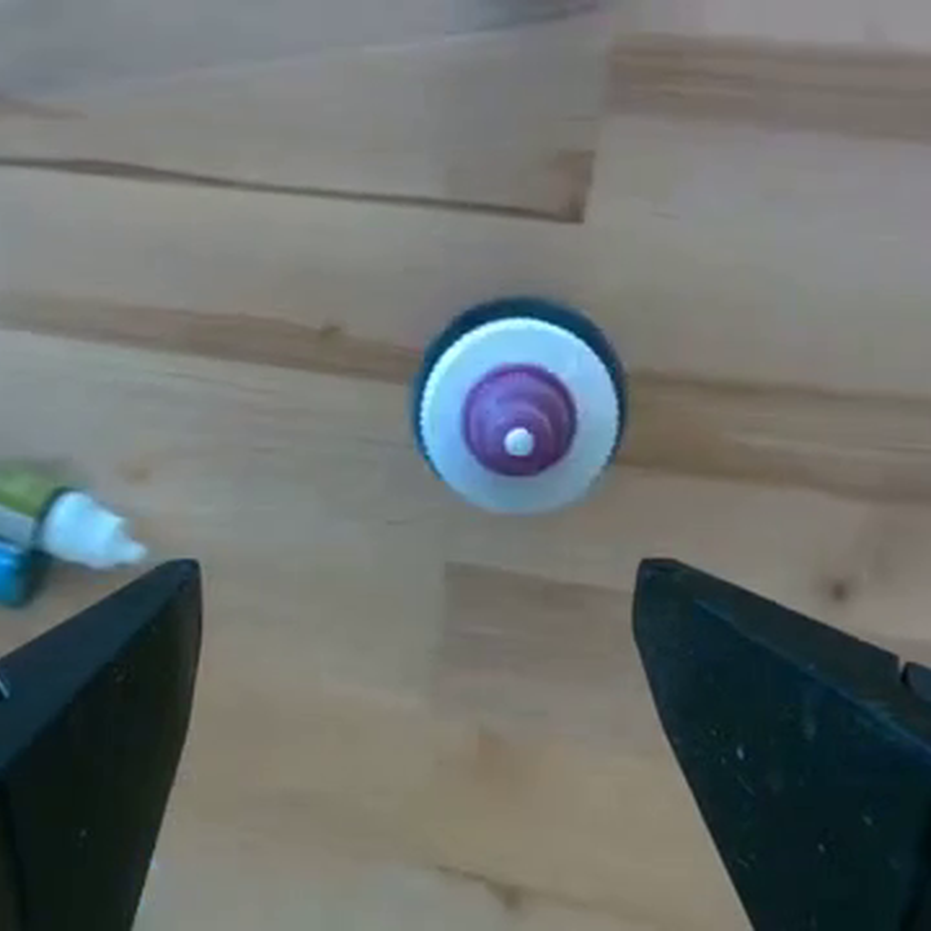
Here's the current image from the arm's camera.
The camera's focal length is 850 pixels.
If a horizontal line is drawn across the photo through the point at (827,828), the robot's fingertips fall above it.
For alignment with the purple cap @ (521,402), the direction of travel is right.
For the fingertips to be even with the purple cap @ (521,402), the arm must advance 10 mm.
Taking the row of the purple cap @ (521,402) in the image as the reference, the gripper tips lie below it.
